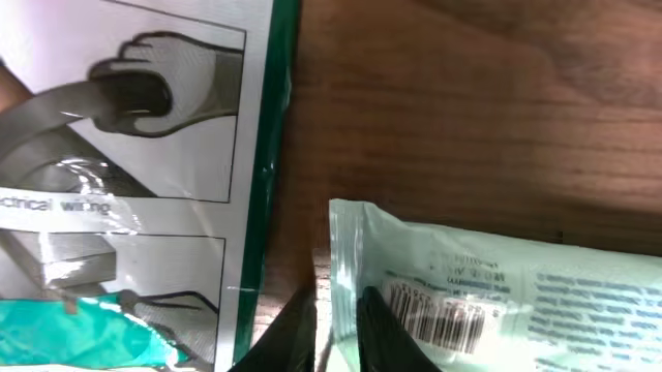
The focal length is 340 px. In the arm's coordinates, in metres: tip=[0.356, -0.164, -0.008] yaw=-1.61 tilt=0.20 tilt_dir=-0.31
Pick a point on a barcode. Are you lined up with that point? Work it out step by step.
Barcode: pixel (445, 321)
Going straight down, the gripper lands at: (329, 305)
Error right in the image ≈ 0.030 m
Error up in the image ≈ 0.000 m
Image right, in the arm's axes = (cos(yaw), sin(yaw)) = (cos(-1.61), sin(-1.61)) = (-0.039, -0.999)
Image up, in the arm's axes = (-sin(yaw), cos(yaw)) = (0.999, -0.039)
Move = error right × image right + error up × image up = 0.030 × (-0.039, -0.999) + 0.000 × (0.999, -0.039) = (-0.001, -0.030) m
Goal = tip + move = (0.356, -0.164) + (-0.001, -0.030) = (0.355, -0.194) m
Length of the move = √((-0.001)² + (-0.030)²) = 0.030 m
Lined up (within 0.02 m)? 0.030 ≥ 0.02, so no
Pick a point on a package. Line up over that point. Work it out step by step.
Package: pixel (507, 304)
Going straight down, the gripper lands at: (329, 305)
Error right in the image ≈ 0.046 m
Error up in the image ≈ 0.006 m
Image right, in the arm's axes = (cos(yaw), sin(yaw)) = (cos(-1.61), sin(-1.61)) = (-0.039, -0.999)
Image up, in the arm's axes = (-sin(yaw), cos(yaw)) = (0.999, -0.039)
Move = error right × image right + error up × image up = 0.046 × (-0.039, -0.999) + 0.006 × (0.999, -0.039) = (0.004, -0.046) m
Goal = tip + move = (0.356, -0.164) + (0.004, -0.046) = (0.360, -0.210) m
Length of the move = √(0.004² + (-0.046)²) = 0.046 m
Lined up already (within 0.02 m)? 0.046 ≥ 0.02, so no
